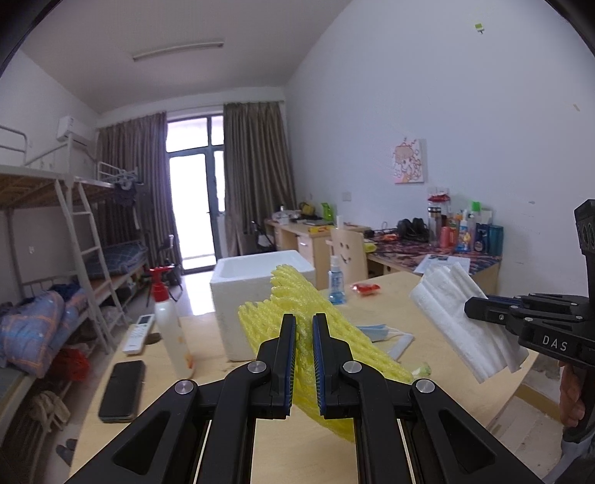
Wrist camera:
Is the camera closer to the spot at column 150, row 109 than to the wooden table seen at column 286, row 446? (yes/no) No.
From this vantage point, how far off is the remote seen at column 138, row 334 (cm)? 44.2 cm.
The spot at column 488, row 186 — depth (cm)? 90.8 cm.
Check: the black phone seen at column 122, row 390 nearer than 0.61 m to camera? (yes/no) Yes.
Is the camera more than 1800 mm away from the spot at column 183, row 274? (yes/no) Yes.
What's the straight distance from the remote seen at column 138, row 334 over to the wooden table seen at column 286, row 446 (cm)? 43.8 cm.
